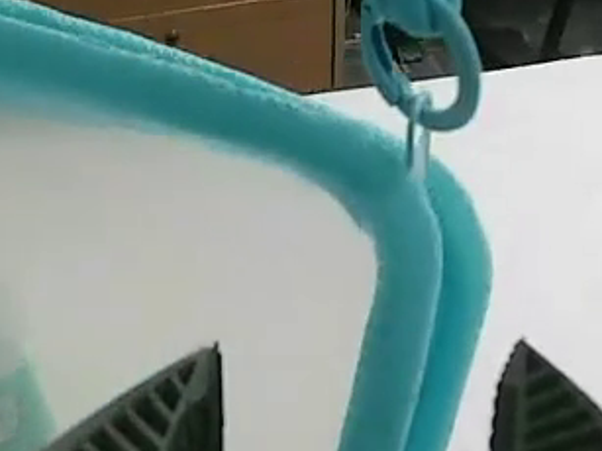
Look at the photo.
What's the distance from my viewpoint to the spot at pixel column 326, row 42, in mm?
1545 mm

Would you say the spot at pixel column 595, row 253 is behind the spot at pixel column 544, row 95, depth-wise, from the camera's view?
No

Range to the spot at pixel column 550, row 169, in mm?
420 mm

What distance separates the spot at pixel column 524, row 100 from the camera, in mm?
461 mm

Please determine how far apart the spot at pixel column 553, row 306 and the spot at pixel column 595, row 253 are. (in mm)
36 mm

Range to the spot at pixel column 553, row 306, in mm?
358 mm

